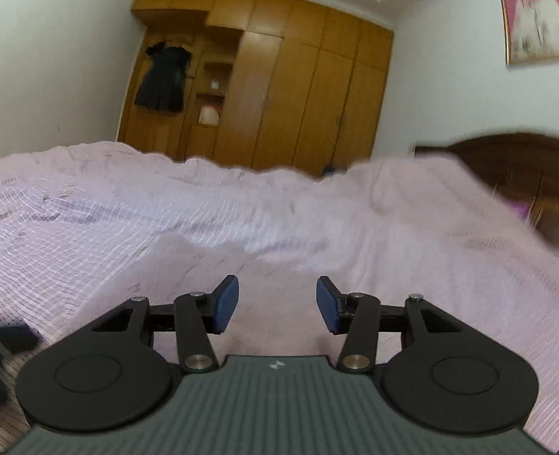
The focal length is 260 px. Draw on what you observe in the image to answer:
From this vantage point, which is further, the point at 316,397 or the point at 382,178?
the point at 382,178

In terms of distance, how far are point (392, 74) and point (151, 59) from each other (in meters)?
3.237

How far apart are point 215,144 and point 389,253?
263.0 cm

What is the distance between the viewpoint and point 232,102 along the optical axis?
2642 millimetres

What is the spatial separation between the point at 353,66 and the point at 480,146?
2098 millimetres

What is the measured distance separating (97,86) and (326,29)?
2.878m

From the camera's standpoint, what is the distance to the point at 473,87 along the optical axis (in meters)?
1.327

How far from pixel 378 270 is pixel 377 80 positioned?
3183 millimetres

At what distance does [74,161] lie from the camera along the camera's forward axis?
78.0 centimetres

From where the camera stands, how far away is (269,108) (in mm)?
2693

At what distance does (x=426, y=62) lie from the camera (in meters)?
1.923

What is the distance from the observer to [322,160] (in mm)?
2907

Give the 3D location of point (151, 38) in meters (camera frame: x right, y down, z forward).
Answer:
(-1.879, -2.794, 2.883)

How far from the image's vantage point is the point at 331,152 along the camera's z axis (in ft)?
9.528

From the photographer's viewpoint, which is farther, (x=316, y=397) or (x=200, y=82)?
(x=200, y=82)

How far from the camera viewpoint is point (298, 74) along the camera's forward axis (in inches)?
103.62

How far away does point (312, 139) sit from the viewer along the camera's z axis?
2.834m

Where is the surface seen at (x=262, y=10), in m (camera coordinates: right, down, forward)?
(-0.183, -2.563, 2.388)

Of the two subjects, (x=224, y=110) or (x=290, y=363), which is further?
(x=224, y=110)

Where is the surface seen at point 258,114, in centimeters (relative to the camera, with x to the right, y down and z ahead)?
(-22.3, -122.3, 269.8)

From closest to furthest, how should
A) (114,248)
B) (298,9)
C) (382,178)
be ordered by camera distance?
(114,248)
(382,178)
(298,9)

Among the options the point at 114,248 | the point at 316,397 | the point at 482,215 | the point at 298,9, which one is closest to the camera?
the point at 316,397

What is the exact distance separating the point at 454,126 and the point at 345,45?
1.849m
